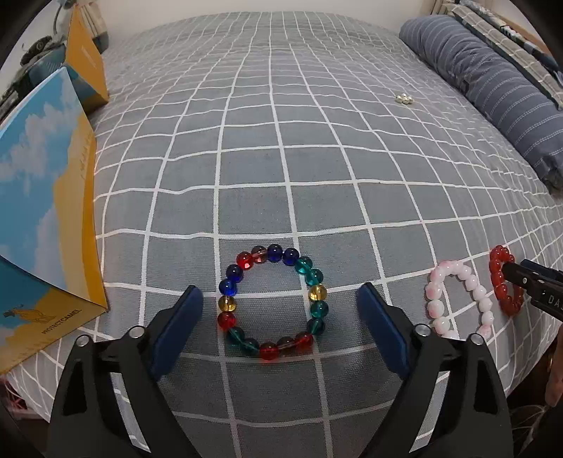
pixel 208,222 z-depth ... 135 millimetres
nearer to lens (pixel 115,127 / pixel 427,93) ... Pixel 115,127
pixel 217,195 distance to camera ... 145 millimetres
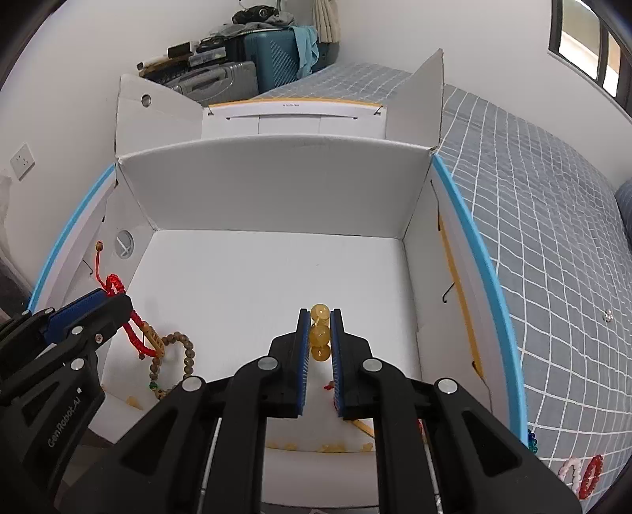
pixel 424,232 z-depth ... 213 millimetres
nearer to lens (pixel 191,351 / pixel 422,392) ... Pixel 422,392
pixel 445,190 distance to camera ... 164 millimetres
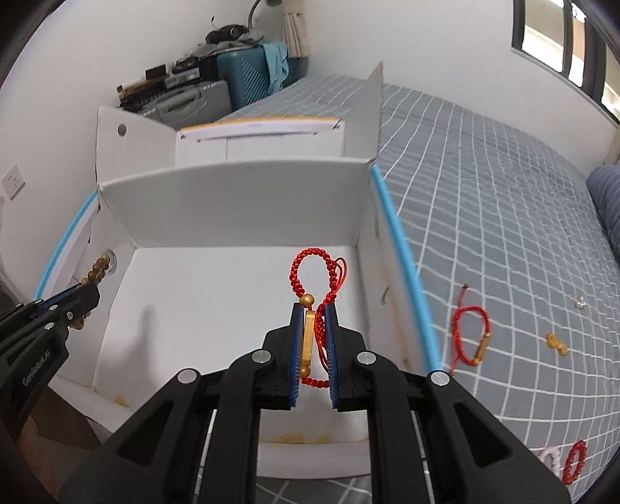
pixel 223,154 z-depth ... 412 millimetres
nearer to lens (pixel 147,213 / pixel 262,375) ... Pixel 262,375
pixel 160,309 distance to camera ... 236 millimetres
